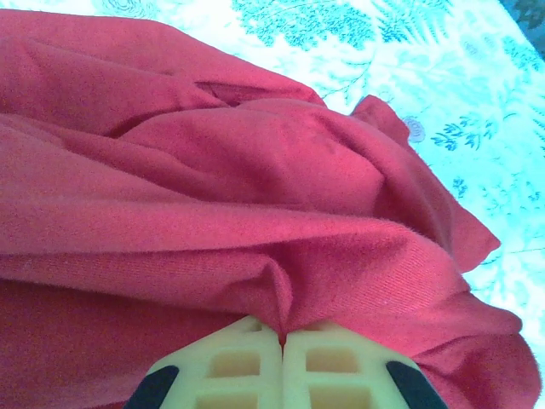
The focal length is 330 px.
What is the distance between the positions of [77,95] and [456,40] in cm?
38.7

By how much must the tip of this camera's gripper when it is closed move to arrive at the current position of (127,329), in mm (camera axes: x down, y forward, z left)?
(5, 9, 48)

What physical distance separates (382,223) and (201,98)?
12.3 centimetres

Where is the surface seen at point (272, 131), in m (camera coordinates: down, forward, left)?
(-0.031, 0.138, 0.001)

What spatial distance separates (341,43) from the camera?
0.292 meters

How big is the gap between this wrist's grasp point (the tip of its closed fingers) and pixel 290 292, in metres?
0.016

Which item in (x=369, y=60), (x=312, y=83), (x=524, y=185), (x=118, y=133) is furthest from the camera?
(x=524, y=185)

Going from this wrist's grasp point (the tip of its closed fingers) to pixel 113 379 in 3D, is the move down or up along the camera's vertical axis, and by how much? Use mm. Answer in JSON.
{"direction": "down", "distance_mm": 19}

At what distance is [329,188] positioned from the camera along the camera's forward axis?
14.6 centimetres

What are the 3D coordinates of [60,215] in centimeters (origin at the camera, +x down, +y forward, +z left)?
(0.3, 8.6, 5.6)

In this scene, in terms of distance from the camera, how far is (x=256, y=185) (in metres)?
0.136

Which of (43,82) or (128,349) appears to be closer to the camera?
(128,349)

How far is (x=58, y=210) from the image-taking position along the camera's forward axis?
87mm

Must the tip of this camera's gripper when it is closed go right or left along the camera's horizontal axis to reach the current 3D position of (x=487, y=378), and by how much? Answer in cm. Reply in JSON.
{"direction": "right", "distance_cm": 7.4}

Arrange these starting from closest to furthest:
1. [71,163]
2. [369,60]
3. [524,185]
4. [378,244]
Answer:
[378,244]
[71,163]
[369,60]
[524,185]

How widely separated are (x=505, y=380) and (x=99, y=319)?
139mm

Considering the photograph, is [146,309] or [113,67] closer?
[146,309]

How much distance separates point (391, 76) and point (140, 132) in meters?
0.245

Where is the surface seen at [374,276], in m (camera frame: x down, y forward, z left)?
(0.017, 0.081, -0.024)

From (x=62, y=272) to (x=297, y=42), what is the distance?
25.0 cm

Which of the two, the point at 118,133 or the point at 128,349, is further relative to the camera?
the point at 118,133

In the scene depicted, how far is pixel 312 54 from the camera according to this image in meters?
0.273

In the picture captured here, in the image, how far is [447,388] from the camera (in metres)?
0.119

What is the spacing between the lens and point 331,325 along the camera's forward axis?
79 millimetres

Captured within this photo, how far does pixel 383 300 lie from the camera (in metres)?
0.081

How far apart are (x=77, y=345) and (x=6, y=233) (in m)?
0.040

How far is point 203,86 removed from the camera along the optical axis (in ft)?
0.643
